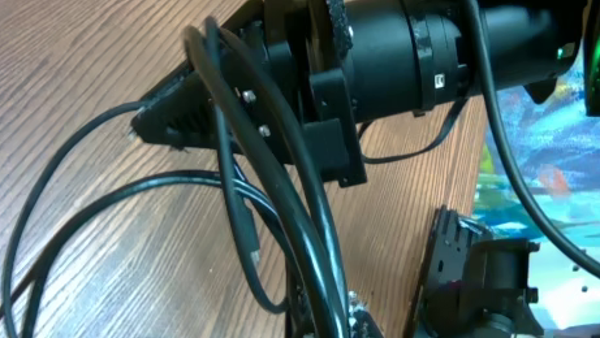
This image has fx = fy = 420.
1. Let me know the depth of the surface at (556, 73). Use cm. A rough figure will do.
18 centimeters
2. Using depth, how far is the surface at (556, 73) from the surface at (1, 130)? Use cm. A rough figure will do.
47 centimeters
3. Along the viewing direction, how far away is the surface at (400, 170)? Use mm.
581 millimeters
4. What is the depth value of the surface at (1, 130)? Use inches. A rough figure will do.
17 inches
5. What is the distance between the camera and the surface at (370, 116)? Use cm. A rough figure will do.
19 centimeters
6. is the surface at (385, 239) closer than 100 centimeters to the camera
yep
